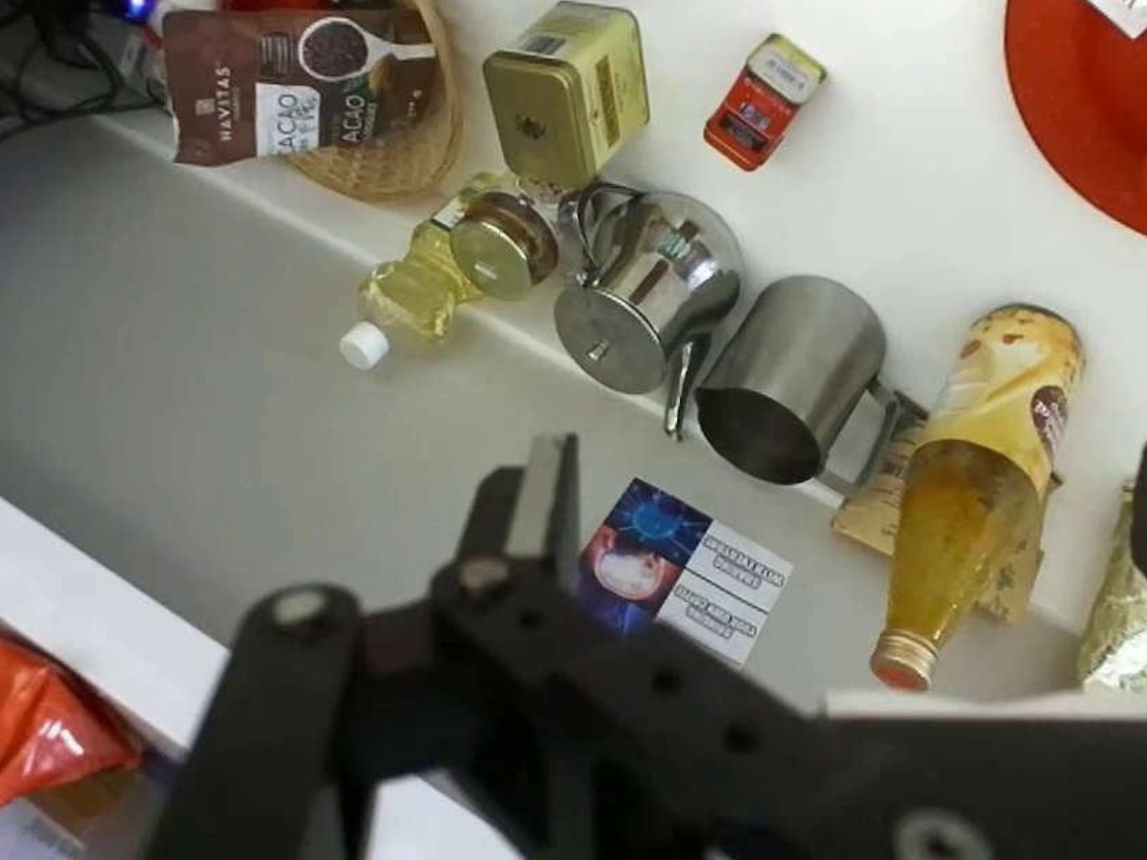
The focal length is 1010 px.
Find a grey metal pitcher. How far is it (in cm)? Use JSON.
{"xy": [803, 347], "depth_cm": 70.2}
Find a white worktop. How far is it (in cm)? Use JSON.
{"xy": [915, 183], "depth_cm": 66.6}
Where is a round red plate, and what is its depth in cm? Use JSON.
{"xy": [1066, 126], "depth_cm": 58.2}
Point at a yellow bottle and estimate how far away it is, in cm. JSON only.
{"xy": [972, 488], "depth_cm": 59.4}
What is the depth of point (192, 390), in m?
0.767
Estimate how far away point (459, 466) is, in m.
0.742
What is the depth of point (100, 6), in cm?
90.9
